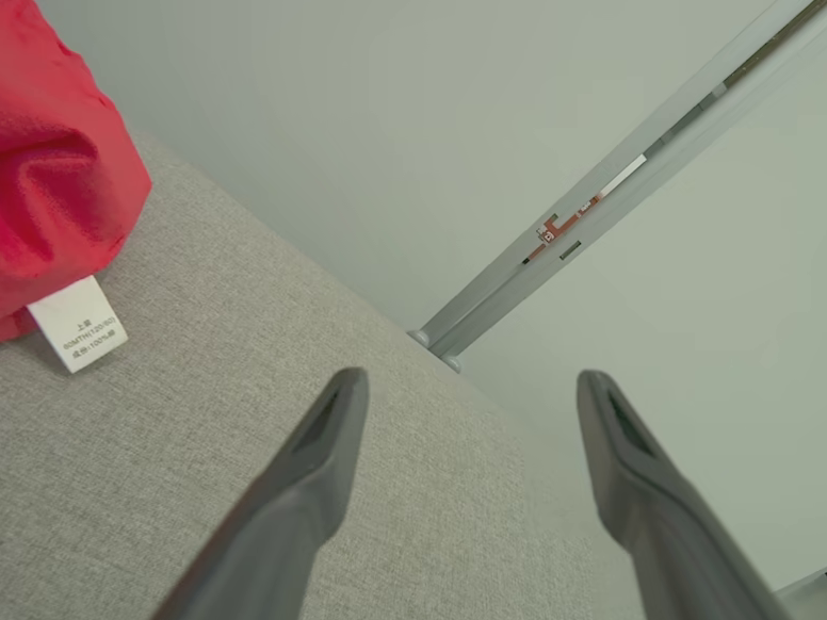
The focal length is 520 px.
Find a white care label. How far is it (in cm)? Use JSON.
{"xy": [75, 314], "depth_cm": 20.1}
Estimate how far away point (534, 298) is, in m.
0.767
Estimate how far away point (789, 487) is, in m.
0.975
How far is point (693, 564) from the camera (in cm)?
6.6
